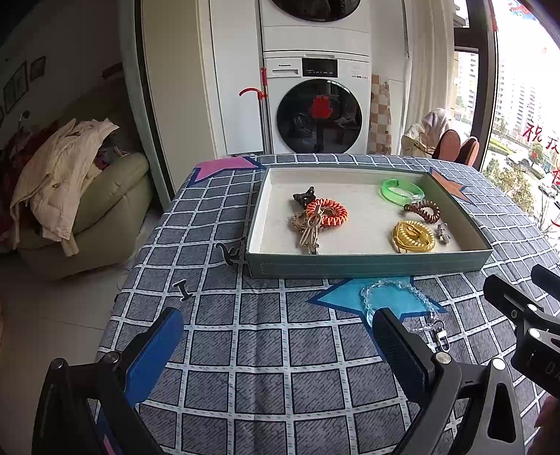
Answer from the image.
Quick one: depth of pixel (186, 211)? I need it in cm.
Answer: ~34 centimetres
If I'm looking through this camera, how far away is pixel (264, 283)? I need it in cm.
Answer: ~22 centimetres
Pixel (220, 100) or pixel (317, 210): which one is farther away from the camera?
Answer: pixel (220, 100)
What's the depth of pixel (207, 168) in this frame? I need it in cm.
Answer: ~47 centimetres
depth from camera for pixel (360, 81)
I need it in cm.
Answer: ~104 centimetres
Can you tell how far pixel (176, 226) is from the camera? I need it in cm.
Answer: ~31 centimetres
What is the Euclidean distance between pixel (360, 81) and pixel (186, 211)? I need it in cm.
Answer: ~123 centimetres
